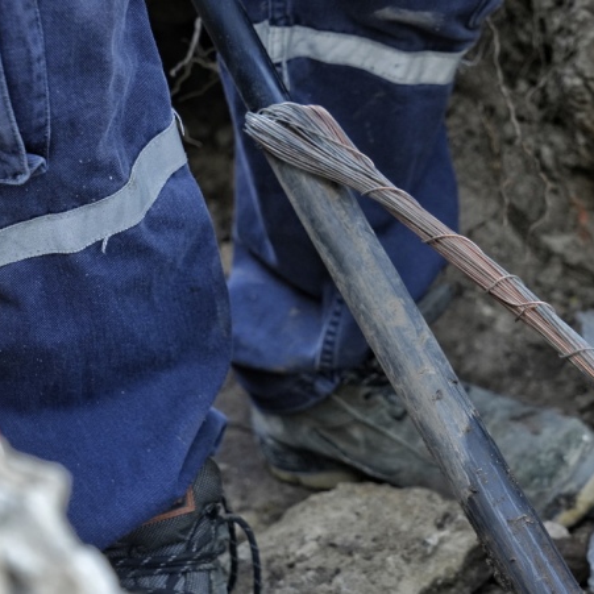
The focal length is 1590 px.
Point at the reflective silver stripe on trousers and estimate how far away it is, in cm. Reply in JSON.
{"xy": [358, 53], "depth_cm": 121.8}
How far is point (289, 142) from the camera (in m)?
1.084
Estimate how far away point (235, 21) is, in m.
1.115
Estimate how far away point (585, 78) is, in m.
1.442
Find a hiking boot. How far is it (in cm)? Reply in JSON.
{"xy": [405, 455], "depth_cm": 136.4}
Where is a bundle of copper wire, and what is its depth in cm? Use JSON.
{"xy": [360, 174], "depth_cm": 108.2}
